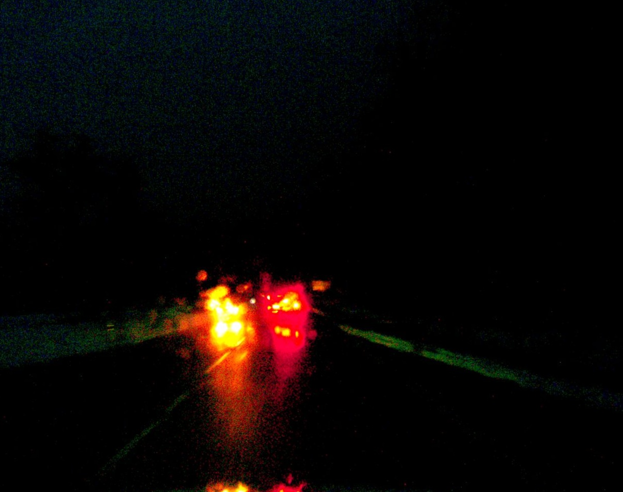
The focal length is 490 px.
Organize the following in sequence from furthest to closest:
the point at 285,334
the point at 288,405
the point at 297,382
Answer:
the point at 285,334, the point at 297,382, the point at 288,405

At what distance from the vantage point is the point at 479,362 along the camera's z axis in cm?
1061

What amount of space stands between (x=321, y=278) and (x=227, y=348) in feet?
191

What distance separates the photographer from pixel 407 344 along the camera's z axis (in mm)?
14155

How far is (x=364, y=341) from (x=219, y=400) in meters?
10.1

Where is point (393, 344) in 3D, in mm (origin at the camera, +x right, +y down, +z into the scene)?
(2403, 2886, 14688)

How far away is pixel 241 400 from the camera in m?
7.25

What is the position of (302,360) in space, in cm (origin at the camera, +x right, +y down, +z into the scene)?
(-24, 282, 1216)

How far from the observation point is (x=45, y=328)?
22139mm

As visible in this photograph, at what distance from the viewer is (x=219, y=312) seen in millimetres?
38995

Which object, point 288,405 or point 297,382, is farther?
point 297,382

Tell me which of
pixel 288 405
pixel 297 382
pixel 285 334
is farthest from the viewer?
pixel 285 334

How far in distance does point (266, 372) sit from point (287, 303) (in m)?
22.9

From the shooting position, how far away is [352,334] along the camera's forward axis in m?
19.1

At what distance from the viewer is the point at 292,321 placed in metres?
32.9

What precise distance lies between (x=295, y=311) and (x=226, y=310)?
8.21m

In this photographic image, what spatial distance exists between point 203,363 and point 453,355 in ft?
19.8

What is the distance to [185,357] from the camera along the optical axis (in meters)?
13.1

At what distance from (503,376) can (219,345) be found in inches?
394

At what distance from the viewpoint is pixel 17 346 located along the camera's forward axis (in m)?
16.5

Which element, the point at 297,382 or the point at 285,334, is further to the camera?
the point at 285,334

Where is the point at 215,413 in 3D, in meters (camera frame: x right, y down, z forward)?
(-1.32, 2.25, 6.51)
